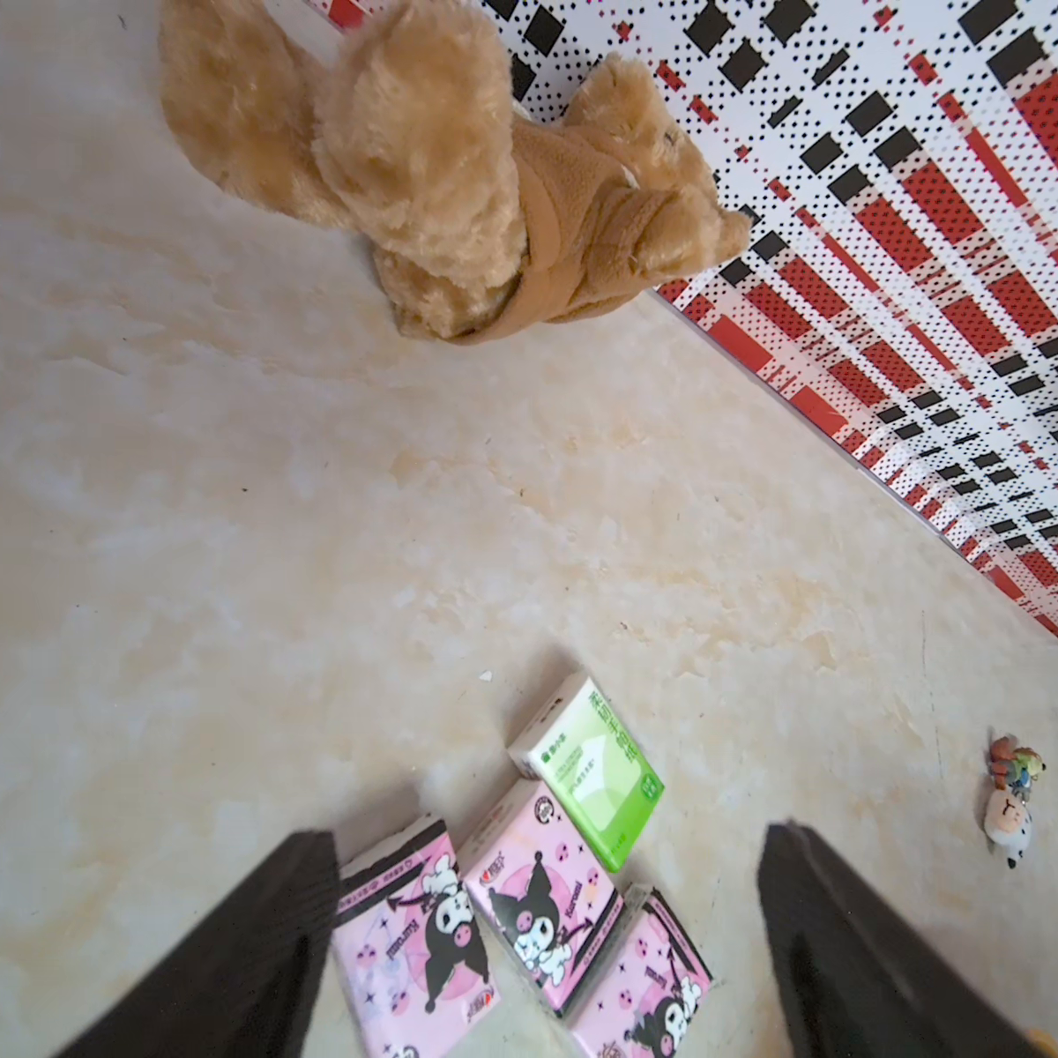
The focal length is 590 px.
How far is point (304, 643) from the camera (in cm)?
26.4
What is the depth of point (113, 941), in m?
0.203
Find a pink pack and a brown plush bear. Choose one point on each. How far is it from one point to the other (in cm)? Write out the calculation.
Pink pack: pixel (541, 887), depth ≈ 26.5 cm
Brown plush bear: pixel (524, 222), depth ≈ 26.9 cm
Gap in the image plane ≈ 27.9 cm
Depth gap = 26.9 − 26.5 = 0.4 cm
Total distance = √(gap in the image plane² + depth gap²) = √(27.9² + 0.4²) = 27.9 cm
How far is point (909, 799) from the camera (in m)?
0.485
